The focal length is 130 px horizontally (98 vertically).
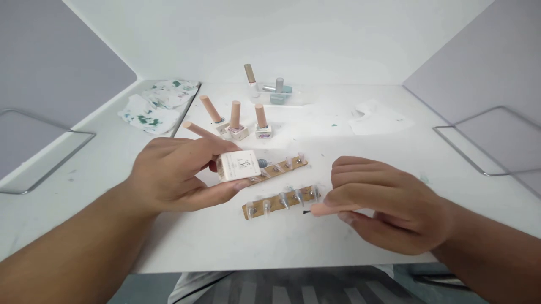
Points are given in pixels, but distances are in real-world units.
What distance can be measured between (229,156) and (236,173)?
0.020 metres

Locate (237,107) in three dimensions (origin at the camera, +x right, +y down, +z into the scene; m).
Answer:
(-0.053, -0.086, 0.197)

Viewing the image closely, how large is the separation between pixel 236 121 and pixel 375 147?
10.58 inches

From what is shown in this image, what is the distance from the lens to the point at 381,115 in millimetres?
311

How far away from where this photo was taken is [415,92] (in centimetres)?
35.3

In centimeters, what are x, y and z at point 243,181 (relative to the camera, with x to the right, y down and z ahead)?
(-2.4, 3.2, 10.6)

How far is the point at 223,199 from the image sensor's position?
0.102m

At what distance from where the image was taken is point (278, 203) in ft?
0.617

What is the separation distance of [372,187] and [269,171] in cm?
14.5

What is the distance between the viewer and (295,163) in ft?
0.741

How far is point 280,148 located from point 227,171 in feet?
0.533

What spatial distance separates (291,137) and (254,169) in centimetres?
17.7

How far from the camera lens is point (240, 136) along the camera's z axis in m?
0.250

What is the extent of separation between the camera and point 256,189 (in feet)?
0.678

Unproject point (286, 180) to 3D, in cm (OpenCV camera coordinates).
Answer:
(2.1, 6.2, 21.9)

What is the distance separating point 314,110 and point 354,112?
0.096 meters

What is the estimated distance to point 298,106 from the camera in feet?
1.077

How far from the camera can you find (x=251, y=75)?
0.296m
